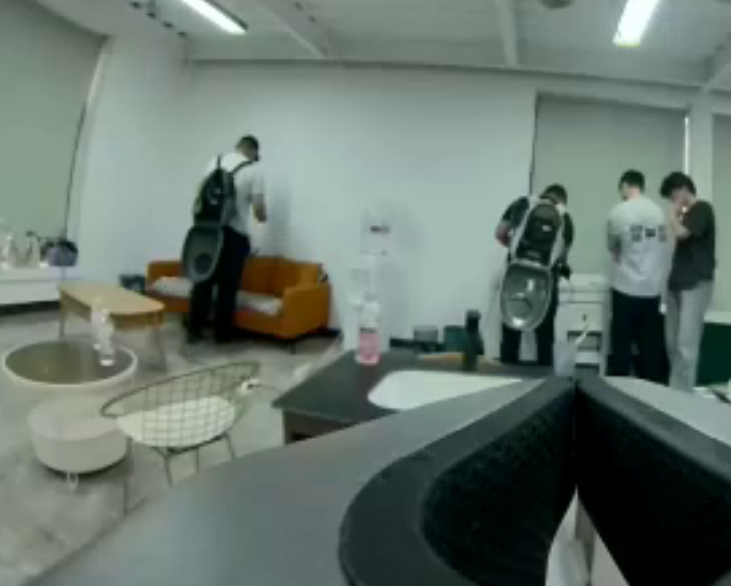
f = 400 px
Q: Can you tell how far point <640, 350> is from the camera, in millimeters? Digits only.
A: 2418
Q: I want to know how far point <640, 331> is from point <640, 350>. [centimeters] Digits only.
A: 14.7
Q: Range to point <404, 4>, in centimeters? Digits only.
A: 264.0
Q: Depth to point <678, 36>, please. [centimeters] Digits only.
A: 195.3
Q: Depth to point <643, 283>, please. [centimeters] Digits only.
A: 225.3
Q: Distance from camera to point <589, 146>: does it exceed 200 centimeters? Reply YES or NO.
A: YES.
